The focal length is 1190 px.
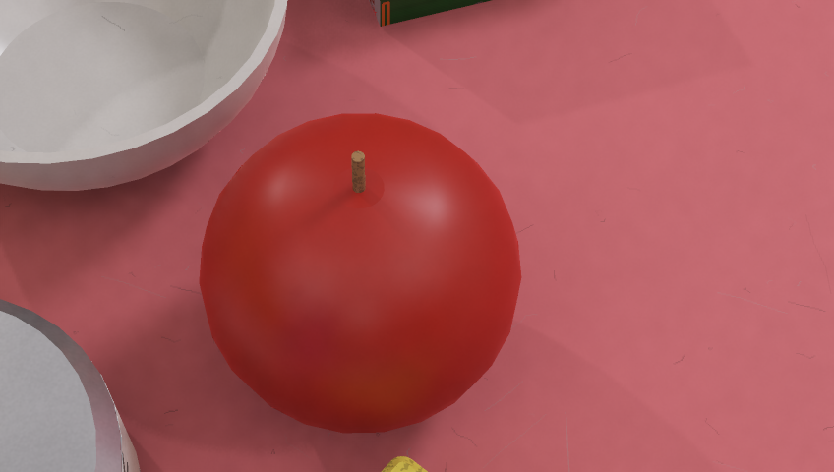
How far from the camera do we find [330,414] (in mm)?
239

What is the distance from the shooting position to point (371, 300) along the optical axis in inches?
8.82

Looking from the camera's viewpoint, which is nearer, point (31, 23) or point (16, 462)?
point (16, 462)

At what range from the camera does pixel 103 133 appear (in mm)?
311

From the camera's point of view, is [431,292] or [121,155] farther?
[121,155]

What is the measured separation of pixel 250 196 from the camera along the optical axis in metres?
0.24

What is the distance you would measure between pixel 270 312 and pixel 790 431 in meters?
0.13

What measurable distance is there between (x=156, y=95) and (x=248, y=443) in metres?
0.10

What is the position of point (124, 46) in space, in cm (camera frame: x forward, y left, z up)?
(32.7, 8.1, 5.2)

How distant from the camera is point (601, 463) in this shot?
269 mm

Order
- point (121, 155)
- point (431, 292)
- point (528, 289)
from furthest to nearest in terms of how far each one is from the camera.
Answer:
1. point (528, 289)
2. point (121, 155)
3. point (431, 292)

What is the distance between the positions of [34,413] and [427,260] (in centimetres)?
8.4

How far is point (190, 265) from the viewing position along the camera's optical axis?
0.29 meters

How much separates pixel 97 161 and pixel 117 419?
6.0 cm

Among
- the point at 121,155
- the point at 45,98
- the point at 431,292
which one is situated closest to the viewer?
the point at 431,292

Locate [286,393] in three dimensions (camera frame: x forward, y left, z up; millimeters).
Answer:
(237, 26, -32)

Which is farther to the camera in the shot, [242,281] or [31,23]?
[31,23]

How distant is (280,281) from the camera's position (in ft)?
0.74

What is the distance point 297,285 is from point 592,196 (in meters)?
0.11

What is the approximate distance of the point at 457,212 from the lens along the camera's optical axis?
9.21 inches

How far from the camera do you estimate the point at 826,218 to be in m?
0.31

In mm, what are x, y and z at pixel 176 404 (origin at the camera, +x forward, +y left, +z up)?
(274, 56, -39)

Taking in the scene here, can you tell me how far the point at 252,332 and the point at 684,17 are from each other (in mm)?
177
